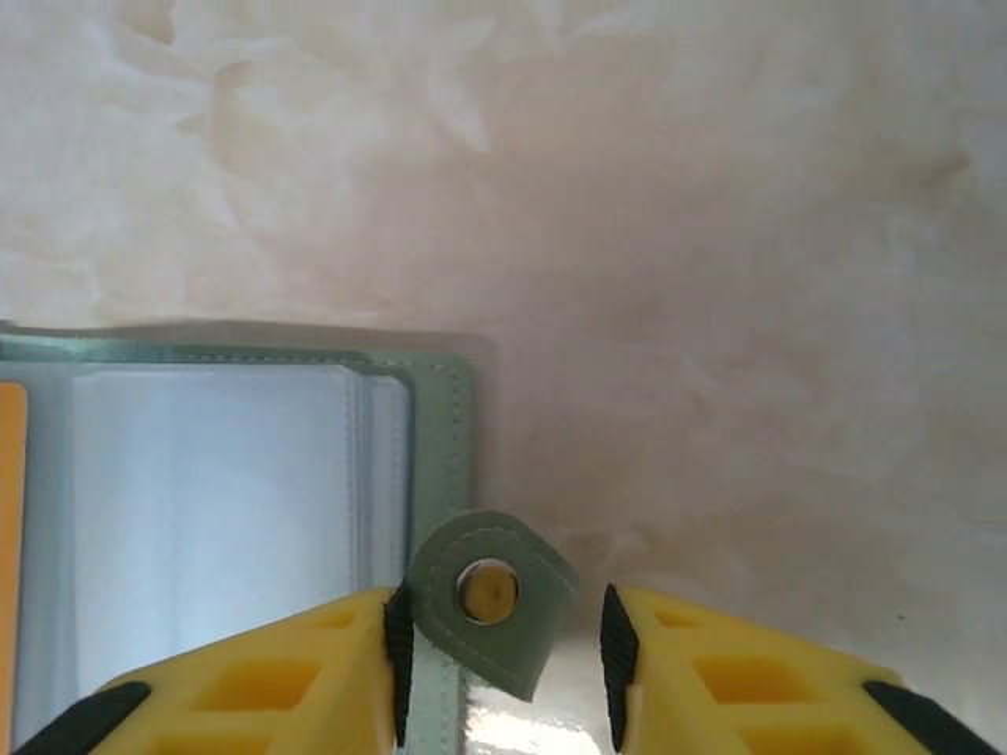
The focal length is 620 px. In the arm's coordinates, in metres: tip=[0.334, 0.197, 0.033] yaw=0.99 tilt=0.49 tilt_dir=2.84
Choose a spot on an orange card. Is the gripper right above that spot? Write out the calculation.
Orange card: at (11, 394)
Spot straight below the gripper: (516, 597)
Offset right in the picture: about -0.101 m
Offset up in the picture: about 0.034 m
Picture right, in the arm's axes = (cos(yaw), sin(yaw)) = (cos(0.99), sin(0.99)) = (0.549, 0.836)
Picture up, in the arm's axes = (-sin(yaw), cos(yaw)) = (-0.836, 0.549)
Move = offset right * picture right + offset up * picture up = -0.101 * (0.549, 0.836) + 0.034 * (-0.836, 0.549) = (-0.084, -0.066) m
Goal = tip + move = (0.334, 0.197) + (-0.084, -0.066) = (0.250, 0.131) m
Length of the move = sqrt((-0.084)^2 + (-0.066)^2) = 0.107 m
Lined up (within 0.02 m)? 0.107 >= 0.02, so no
